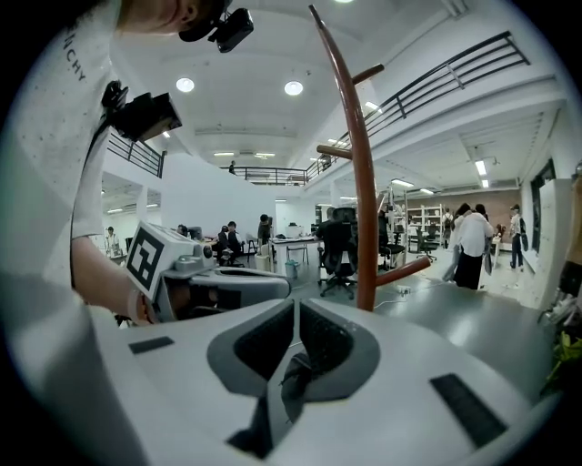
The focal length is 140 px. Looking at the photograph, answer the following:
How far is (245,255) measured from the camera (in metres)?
4.31

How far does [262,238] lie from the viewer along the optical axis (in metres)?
2.93

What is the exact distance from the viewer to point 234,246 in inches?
125.34

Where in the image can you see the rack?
(362, 183)
